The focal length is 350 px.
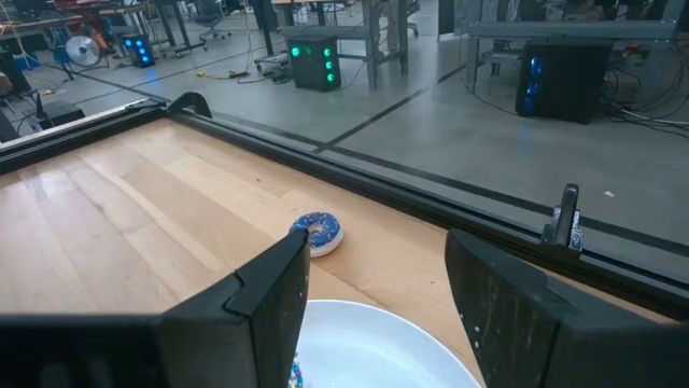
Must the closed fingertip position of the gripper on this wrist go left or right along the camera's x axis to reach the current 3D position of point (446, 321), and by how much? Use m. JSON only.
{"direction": "right", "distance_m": 0.059}

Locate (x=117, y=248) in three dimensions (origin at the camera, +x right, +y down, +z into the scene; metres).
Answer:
(-0.228, 0.056, 0.350)

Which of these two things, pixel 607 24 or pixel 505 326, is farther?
pixel 607 24

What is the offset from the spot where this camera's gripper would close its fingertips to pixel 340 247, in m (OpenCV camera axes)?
(-0.013, 0.030, 0.202)

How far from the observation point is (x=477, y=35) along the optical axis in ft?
9.696

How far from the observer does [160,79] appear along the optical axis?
13.596 ft

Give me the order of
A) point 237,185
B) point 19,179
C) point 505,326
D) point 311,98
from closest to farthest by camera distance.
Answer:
point 505,326 < point 237,185 < point 19,179 < point 311,98

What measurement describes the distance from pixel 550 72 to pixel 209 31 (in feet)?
14.581

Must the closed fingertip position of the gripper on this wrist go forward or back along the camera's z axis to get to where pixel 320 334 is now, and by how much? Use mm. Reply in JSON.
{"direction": "forward", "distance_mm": 111}

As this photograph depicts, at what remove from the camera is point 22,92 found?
3.177 metres

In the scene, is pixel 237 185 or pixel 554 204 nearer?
pixel 237 185

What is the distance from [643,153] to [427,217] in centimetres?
224.1

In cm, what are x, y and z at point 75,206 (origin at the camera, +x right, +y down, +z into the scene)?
(-33.5, 1.7, 43.2)

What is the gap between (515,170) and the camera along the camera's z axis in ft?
6.272

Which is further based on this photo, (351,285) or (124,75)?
(124,75)

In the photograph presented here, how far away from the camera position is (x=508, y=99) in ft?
9.106

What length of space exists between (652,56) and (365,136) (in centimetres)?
194.5

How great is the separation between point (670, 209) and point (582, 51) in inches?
46.89

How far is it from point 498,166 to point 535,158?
0.745ft

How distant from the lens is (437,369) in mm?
188

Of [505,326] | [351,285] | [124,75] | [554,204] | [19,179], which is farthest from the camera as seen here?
[124,75]

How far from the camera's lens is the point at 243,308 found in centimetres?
6.1

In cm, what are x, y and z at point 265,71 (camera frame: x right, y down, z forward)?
(-92.6, -142.7, 410.9)

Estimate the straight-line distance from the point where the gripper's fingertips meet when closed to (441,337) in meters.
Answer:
0.148

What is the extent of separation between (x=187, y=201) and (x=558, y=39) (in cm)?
285.3

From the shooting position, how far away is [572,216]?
25.8 cm

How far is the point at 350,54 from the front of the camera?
3.894 metres
